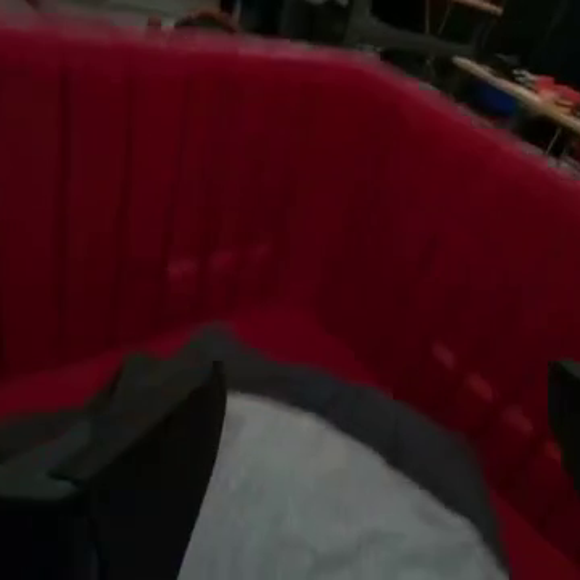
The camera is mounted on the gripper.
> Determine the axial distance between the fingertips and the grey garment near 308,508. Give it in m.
0.062
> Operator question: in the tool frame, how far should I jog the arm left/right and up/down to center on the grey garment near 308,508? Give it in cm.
left: 2.4; down: 8.8
